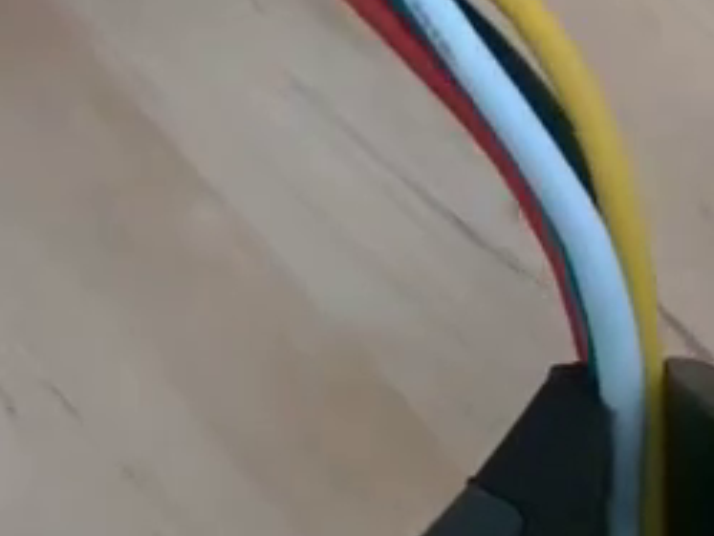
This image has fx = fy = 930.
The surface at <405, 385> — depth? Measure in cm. About 16.6 cm.
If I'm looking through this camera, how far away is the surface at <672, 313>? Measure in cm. Around 15.8 cm.
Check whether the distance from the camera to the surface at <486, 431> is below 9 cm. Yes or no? No.
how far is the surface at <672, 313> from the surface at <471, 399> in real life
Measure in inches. About 1.5 in.
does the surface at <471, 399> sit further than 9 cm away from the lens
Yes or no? Yes.
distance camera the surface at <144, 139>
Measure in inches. Approximately 7.0 in.
